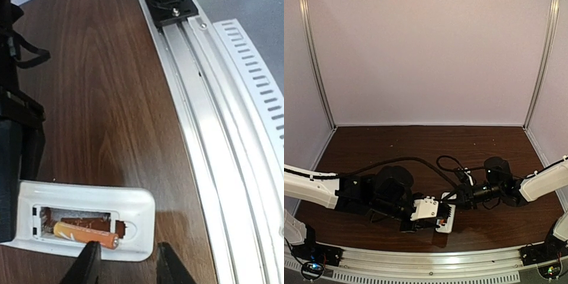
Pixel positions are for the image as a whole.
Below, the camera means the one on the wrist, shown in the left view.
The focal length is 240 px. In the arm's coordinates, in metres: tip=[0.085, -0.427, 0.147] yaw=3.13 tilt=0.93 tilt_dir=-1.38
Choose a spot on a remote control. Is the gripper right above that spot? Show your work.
Remote control: pixel (69, 200)
Where the gripper would land: (150, 248)
Gap right in the picture ≈ -0.045 m
Gap up in the picture ≈ 0.029 m
Picture right, in the arm's axes = (cos(yaw), sin(yaw)) = (cos(3.13), sin(3.13)) = (-1.000, 0.012)
Picture up, in the arm's axes = (-sin(yaw), cos(yaw)) = (-0.012, -1.000)
Move = gap right × picture right + gap up × picture up = -0.045 × (-1.000, 0.012) + 0.029 × (-0.012, -1.000) = (0.045, -0.030) m
Target = tip + move = (0.085, -0.427) + (0.045, -0.030) = (0.130, -0.457) m
Distance to move = √(0.045² + (-0.030)²) = 0.054 m
Lined up (within 0.02 m)? 0.054 ≥ 0.02, so no
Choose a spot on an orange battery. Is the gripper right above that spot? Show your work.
Orange battery: pixel (85, 234)
Where the gripper would land: (150, 248)
Gap right in the picture ≈ -0.037 m
Gap up in the picture ≈ 0.009 m
Picture right, in the arm's axes = (cos(yaw), sin(yaw)) = (cos(3.13), sin(3.13)) = (-1.000, 0.012)
Picture up, in the arm's axes = (-sin(yaw), cos(yaw)) = (-0.012, -1.000)
Move = gap right × picture right + gap up × picture up = -0.037 × (-1.000, 0.012) + 0.009 × (-0.012, -1.000) = (0.037, -0.009) m
Target = tip + move = (0.085, -0.427) + (0.037, -0.009) = (0.122, -0.436) m
Distance to move = √(0.037² + (-0.009)²) = 0.038 m
Lined up (within 0.02 m)? 0.038 ≥ 0.02, so no
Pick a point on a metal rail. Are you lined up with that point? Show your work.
Metal rail: pixel (227, 127)
Where the gripper would land: (150, 248)
Gap right in the picture ≈ 0.074 m
Gap up in the picture ≈ 0.117 m
Picture right, in the arm's axes = (cos(yaw), sin(yaw)) = (cos(3.13), sin(3.13)) = (-1.000, 0.012)
Picture up, in the arm's axes = (-sin(yaw), cos(yaw)) = (-0.012, -1.000)
Move = gap right × picture right + gap up × picture up = 0.074 × (-1.000, 0.012) + 0.117 × (-0.012, -1.000) = (-0.075, -0.116) m
Target = tip + move = (0.085, -0.427) + (-0.075, -0.116) = (0.010, -0.543) m
Distance to move = √((-0.075)² + (-0.116)²) = 0.138 m
Lined up (within 0.02 m)? 0.138 ≥ 0.02, so no
